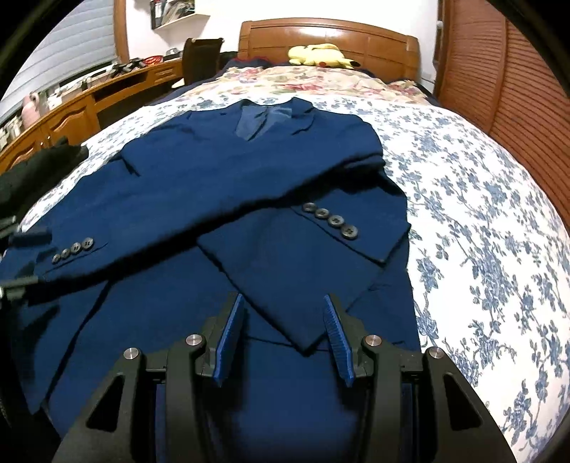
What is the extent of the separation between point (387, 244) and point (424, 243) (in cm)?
5.2

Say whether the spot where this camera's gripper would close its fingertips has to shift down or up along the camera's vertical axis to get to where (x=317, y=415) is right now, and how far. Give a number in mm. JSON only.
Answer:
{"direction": "down", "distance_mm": 41}

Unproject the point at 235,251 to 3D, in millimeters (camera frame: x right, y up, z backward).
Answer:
(-31, -4, -144)

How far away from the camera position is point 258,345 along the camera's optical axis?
108 mm

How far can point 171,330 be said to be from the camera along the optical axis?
4.30 inches

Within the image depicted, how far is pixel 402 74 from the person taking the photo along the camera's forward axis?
112.9 cm

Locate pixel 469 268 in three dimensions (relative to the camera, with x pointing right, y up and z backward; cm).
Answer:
(16.3, -2.1, -14.9)

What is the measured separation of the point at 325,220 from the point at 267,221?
4.3 centimetres

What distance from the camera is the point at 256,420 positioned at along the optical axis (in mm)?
80

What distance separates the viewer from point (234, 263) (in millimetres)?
138

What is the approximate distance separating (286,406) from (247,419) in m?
0.020

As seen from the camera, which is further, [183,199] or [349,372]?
[183,199]

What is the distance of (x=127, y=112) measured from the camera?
109.2 cm

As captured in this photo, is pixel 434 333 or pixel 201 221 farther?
pixel 201 221

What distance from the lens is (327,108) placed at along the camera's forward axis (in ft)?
1.376

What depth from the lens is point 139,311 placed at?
11.7 centimetres

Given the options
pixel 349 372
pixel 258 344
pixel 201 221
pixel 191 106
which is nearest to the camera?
pixel 349 372

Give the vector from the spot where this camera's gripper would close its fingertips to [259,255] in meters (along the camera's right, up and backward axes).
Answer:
(-0.016, 0.030, -0.014)

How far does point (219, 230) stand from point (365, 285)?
0.104 metres

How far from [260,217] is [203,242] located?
0.148 ft

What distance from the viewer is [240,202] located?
16.8cm

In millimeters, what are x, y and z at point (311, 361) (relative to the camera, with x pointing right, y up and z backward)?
(14, -58, -102)

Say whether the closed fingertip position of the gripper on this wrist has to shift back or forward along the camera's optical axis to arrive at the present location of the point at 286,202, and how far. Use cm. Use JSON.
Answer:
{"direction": "forward", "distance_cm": 4.8}

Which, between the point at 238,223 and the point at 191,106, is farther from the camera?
the point at 191,106

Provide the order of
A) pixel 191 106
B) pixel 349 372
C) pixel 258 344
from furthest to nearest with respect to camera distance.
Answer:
pixel 191 106
pixel 258 344
pixel 349 372

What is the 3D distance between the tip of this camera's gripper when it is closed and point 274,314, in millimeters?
14

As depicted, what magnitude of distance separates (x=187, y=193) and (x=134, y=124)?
1.846 feet
